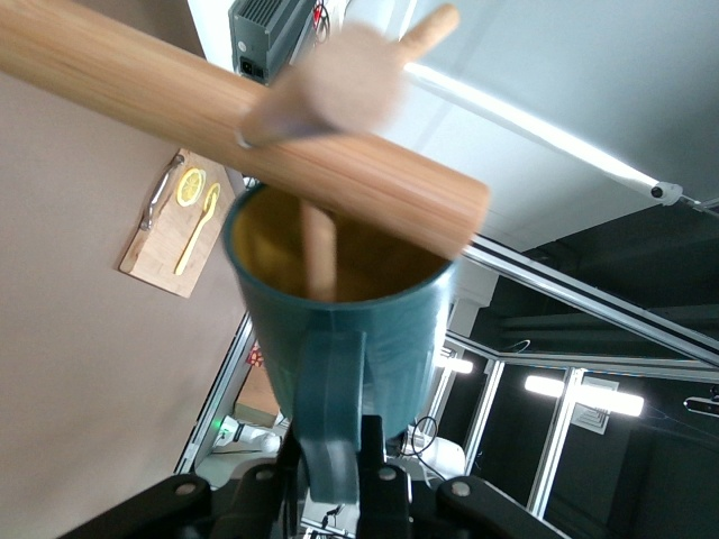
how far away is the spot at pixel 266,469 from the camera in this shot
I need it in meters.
around 0.117 m
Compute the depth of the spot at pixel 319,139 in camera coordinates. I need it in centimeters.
around 11.1 cm
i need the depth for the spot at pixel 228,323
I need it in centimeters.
around 164.9 cm
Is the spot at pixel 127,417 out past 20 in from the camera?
yes
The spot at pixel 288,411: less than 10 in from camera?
yes
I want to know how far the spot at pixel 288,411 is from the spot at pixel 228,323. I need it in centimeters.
around 156.2 cm
